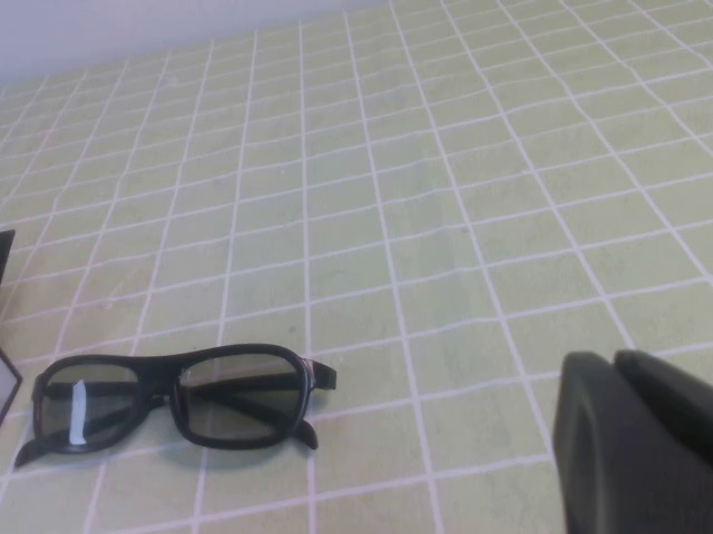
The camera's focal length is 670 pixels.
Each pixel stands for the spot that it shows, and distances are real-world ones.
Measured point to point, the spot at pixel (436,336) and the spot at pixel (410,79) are 29.6 cm apart.
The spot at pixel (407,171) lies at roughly 44.5 cm from the camera.
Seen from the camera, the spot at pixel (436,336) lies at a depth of 32.6 cm.
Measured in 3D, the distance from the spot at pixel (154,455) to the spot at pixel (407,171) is 24.0 cm.
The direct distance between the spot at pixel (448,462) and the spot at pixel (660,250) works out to 15.9 cm.
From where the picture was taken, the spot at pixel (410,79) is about 55.2 cm away.
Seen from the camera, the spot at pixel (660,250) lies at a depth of 33.9 cm.
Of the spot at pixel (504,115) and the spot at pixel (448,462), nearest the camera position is the spot at pixel (448,462).
